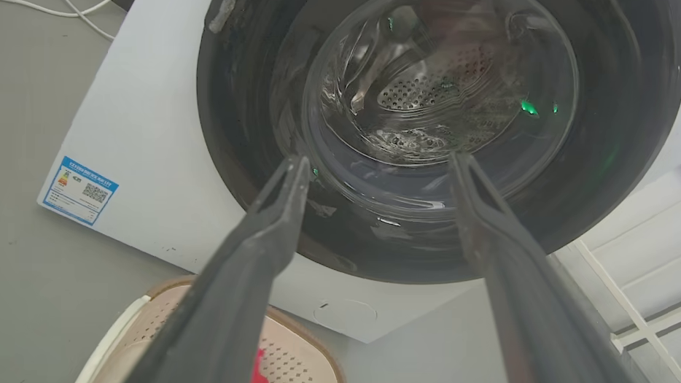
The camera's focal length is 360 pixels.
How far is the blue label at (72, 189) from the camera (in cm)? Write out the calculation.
Real span: about 7.3 cm
Opposite edges: (52, 179), (104, 206)
Span in the image = sqrt((104 - 52)^2 + (206 - 179)^2) = 59 px
Depth = focal length * real span / span in the image = 360 * 7.3 / 59 = 44.5 cm
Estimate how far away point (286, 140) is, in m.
0.41
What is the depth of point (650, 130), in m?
0.38
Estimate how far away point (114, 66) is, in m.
0.37
